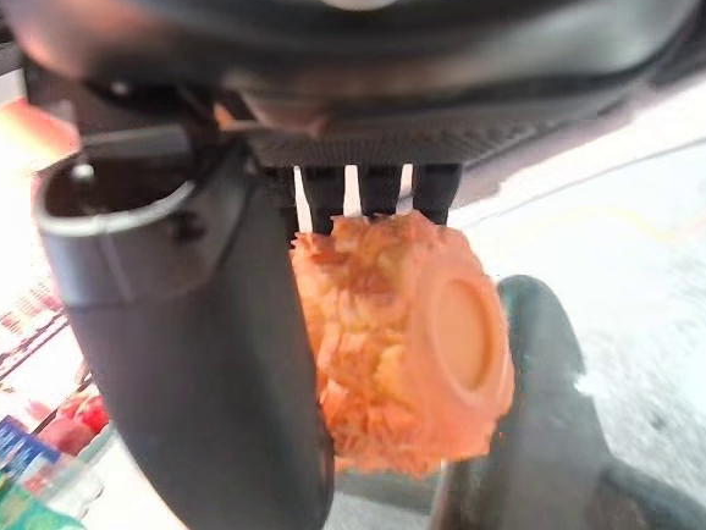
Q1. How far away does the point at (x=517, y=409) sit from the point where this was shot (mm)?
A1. 173 millimeters

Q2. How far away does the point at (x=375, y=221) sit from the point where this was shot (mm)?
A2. 108 millimeters

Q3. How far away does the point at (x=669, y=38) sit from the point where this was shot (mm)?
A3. 51 millimeters

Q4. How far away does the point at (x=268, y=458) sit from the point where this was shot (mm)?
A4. 64 millimeters

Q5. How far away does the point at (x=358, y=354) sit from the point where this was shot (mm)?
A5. 92 millimeters

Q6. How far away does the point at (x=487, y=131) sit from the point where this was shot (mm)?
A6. 63 millimeters

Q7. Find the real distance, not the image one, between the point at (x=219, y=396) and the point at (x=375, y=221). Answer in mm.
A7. 67 millimeters

